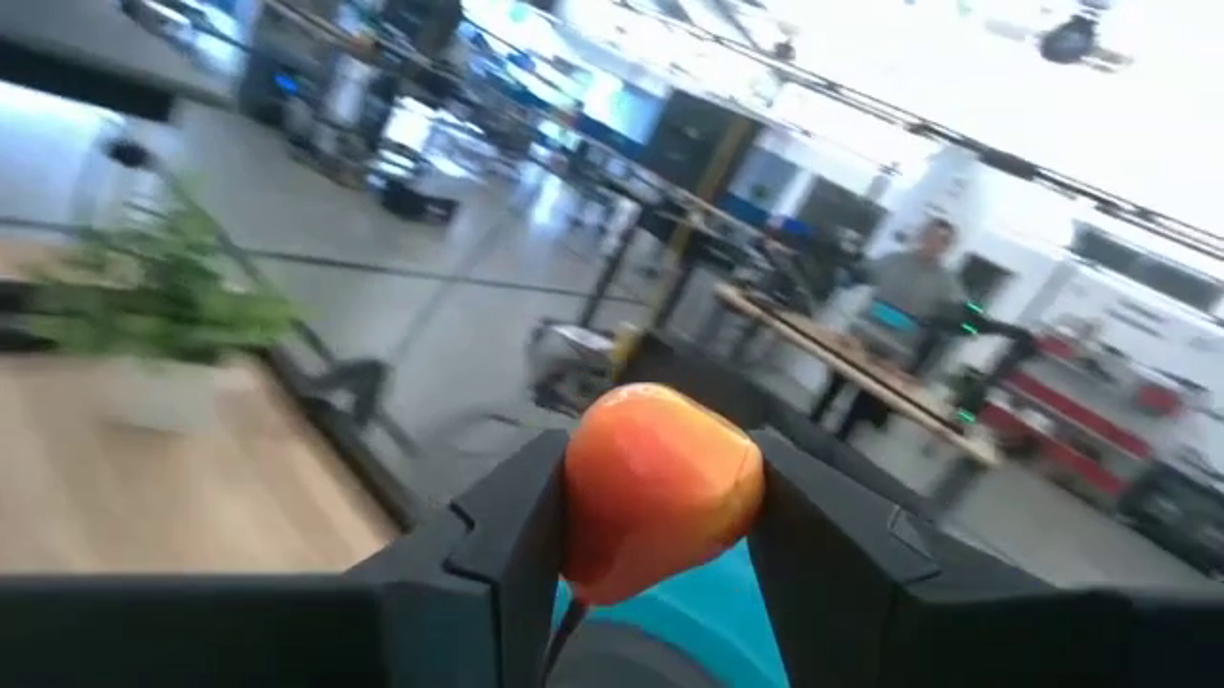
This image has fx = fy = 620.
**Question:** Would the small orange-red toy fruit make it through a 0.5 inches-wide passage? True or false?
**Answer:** false

